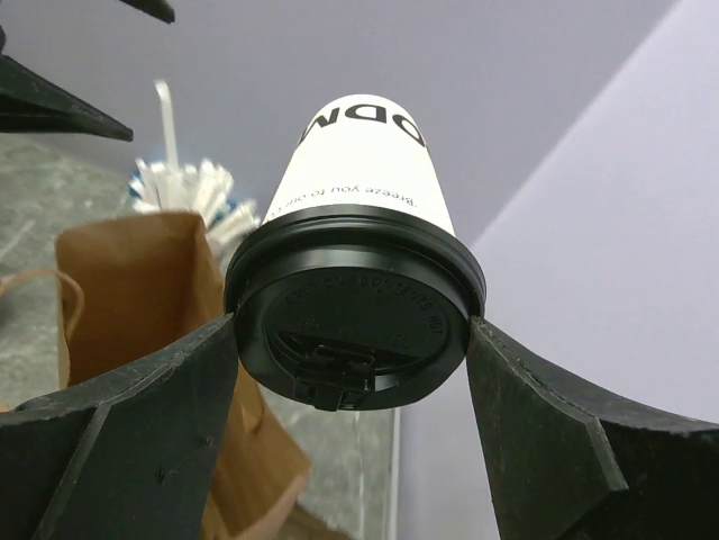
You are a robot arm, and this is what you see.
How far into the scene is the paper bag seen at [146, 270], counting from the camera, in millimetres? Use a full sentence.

The estimated depth of the paper bag seen at [146, 270] from the camera is 419 mm.

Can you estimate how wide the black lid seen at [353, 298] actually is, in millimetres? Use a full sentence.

A gripper closing on the black lid seen at [353, 298] needs an opening of about 84 mm.

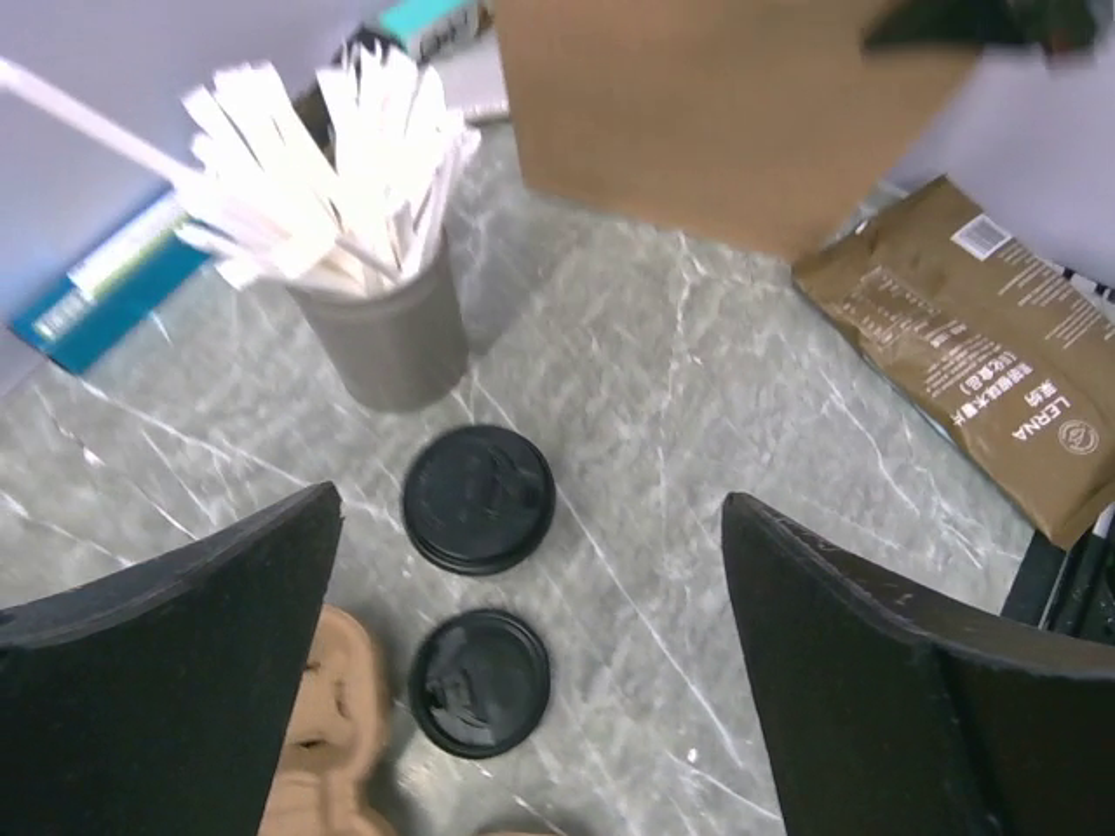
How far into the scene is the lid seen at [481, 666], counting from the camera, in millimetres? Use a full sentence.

The estimated depth of the lid seen at [481, 666] from the camera is 455 mm.

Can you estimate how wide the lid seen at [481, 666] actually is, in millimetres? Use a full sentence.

A gripper closing on the lid seen at [481, 666] needs an opening of about 91 mm.

